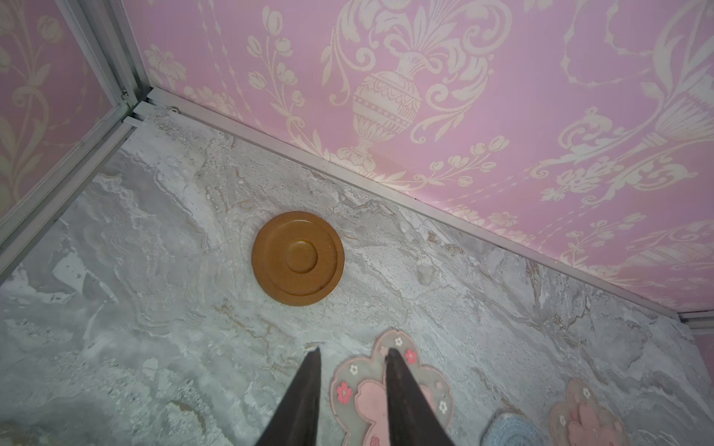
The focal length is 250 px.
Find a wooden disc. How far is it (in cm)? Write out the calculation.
Position in the image: (298, 251)
Edges: (298, 211), (298, 305)
Apparent size = 305 − 211 = 94 px
True size ≈ 10.8 cm
Distance from the camera = focal length × true size ÷ apparent size = 250 × 10.8 ÷ 94 = 28.7 cm
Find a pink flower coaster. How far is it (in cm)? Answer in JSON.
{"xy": [358, 387], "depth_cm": 27.5}
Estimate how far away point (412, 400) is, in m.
0.067
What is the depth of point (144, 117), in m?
0.327
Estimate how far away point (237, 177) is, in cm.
32.4
